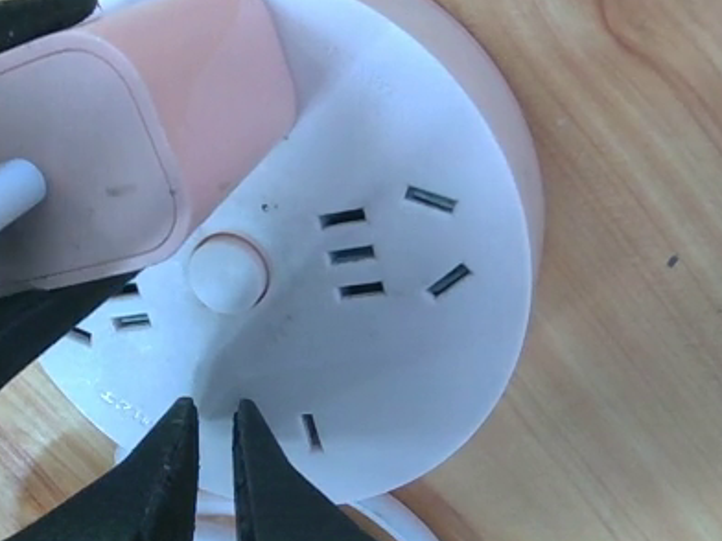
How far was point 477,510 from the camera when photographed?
179 millimetres

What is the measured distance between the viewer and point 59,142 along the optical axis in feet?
0.277

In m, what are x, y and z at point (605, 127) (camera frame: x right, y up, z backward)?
(0.040, 0.024, -0.141)

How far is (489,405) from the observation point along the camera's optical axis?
13.4cm

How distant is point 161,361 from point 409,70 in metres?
0.069

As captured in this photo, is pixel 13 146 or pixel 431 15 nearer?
pixel 13 146

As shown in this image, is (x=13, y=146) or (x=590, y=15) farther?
(x=590, y=15)

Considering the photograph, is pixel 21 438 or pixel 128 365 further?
pixel 21 438

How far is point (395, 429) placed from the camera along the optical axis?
13.9 cm

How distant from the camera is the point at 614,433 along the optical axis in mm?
164

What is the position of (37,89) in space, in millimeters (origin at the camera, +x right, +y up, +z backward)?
(-35, 20, -82)

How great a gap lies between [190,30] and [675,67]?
0.081 m

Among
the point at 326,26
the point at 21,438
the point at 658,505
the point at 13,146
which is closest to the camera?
the point at 13,146

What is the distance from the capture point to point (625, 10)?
134 mm

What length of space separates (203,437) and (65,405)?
0.220 feet

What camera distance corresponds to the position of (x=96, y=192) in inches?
3.40

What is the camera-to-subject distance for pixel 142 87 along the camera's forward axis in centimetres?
8.2

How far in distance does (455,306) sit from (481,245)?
1.1 cm

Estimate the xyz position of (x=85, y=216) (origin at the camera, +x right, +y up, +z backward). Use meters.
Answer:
(-0.032, 0.006, -0.088)

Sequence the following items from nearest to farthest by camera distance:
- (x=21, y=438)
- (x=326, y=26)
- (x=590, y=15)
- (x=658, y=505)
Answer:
(x=326, y=26) → (x=590, y=15) → (x=658, y=505) → (x=21, y=438)

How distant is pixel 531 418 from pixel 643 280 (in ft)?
0.120

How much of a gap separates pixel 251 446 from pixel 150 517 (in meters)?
0.028

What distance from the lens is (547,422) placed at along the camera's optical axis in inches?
6.55
